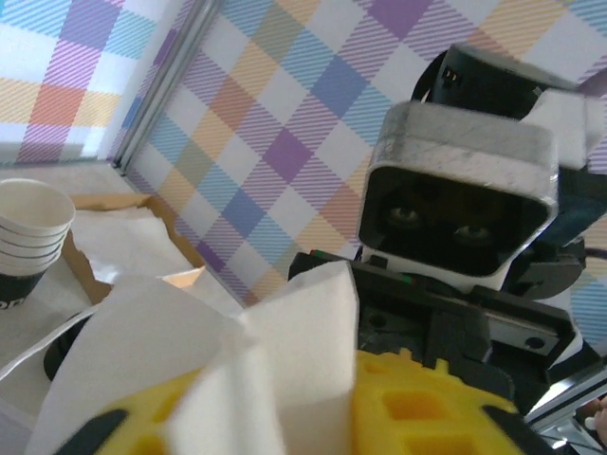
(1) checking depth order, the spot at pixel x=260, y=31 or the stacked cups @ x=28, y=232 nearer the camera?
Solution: That's the stacked cups @ x=28, y=232.
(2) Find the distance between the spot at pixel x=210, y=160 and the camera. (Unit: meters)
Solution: It's 0.879 m away.
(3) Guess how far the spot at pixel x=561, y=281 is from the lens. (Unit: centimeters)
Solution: Around 20.5 cm.
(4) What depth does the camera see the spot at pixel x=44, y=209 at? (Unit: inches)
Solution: The depth is 17.9 in.
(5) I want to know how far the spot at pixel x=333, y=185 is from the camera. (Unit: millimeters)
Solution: Maybe 777 mm.
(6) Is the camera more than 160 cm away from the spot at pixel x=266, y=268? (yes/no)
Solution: no
